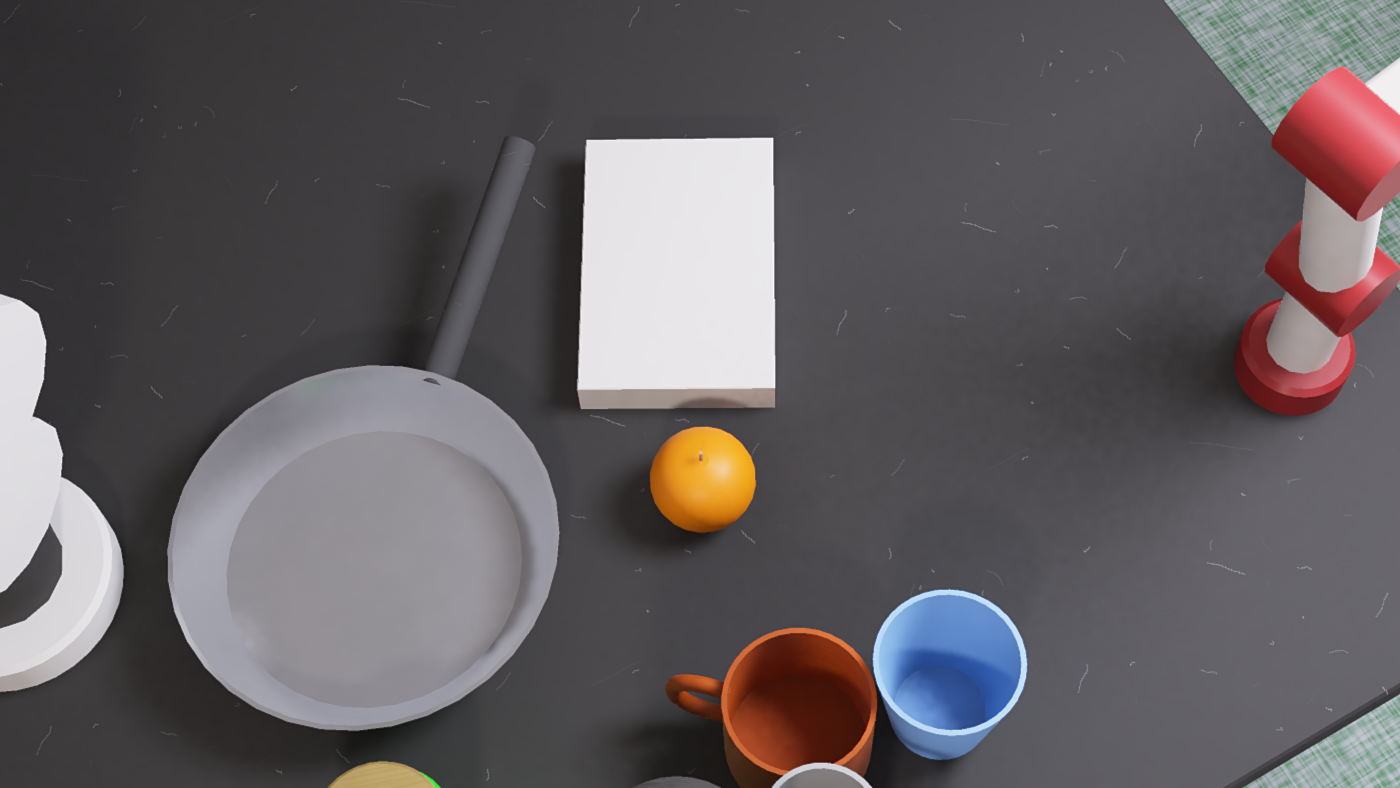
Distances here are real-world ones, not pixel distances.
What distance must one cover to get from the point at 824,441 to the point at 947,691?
0.183 metres

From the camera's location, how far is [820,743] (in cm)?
133.7

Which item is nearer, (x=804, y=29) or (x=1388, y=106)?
(x=1388, y=106)

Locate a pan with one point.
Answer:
(371, 527)

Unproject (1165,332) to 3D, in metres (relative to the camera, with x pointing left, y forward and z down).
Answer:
(-0.304, 1.455, -0.040)

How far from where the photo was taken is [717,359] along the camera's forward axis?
4.667 feet

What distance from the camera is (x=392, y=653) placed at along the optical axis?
1.371m

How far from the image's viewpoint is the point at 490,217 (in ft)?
4.703

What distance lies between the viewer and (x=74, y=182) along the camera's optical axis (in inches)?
60.29

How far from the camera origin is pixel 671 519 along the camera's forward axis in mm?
1376

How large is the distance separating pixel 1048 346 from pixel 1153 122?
19.0cm

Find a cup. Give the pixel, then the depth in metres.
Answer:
(948,671), 1.354 metres

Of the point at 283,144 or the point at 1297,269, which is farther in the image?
the point at 283,144

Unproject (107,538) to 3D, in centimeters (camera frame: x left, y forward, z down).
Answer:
(36.7, 137.9, 9.0)

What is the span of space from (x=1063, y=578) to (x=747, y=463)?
0.209m

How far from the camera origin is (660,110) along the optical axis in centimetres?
154.2

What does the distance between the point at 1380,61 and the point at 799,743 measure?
1275 millimetres

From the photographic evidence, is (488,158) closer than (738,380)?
No

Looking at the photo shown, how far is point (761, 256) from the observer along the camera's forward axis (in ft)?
4.771
